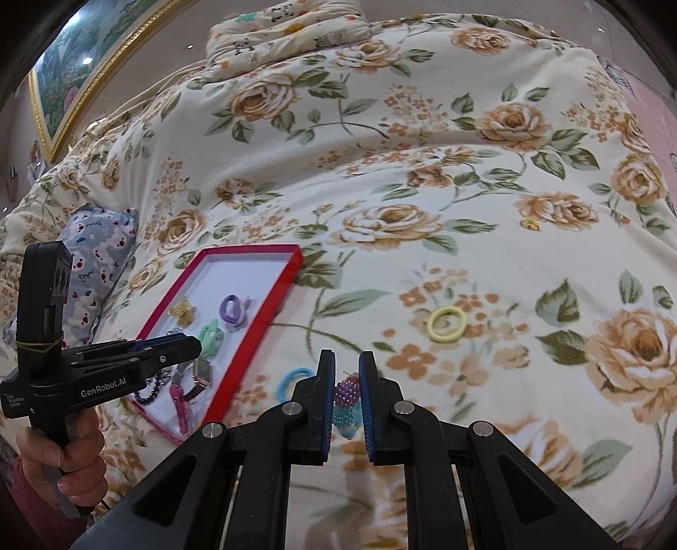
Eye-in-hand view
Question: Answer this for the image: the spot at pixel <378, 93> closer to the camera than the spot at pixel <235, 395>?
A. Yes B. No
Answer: B

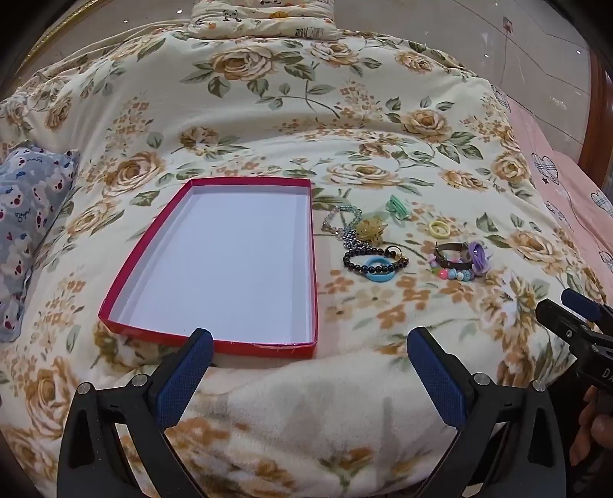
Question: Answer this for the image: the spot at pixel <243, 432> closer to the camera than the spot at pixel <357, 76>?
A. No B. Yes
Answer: B

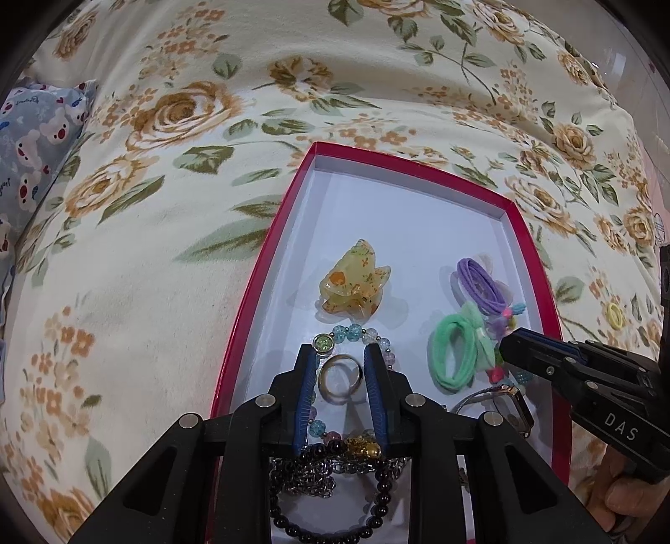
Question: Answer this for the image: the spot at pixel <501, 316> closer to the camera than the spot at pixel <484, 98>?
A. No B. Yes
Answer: B

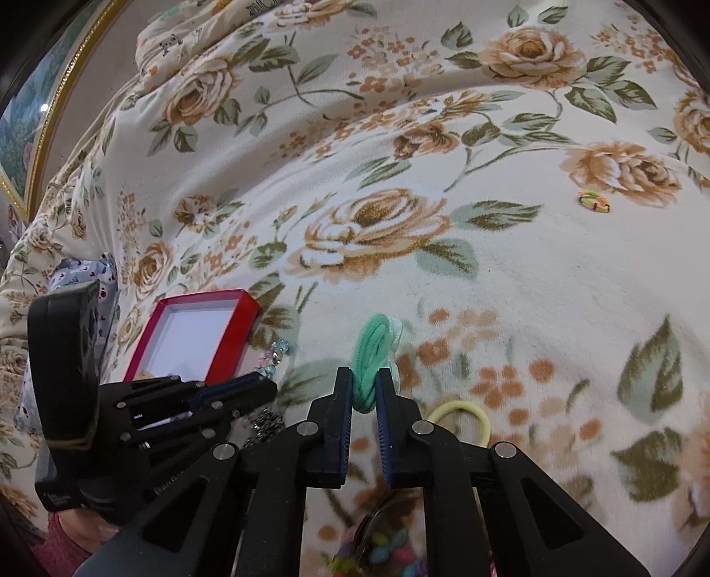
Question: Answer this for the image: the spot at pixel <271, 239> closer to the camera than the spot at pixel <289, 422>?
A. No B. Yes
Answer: A

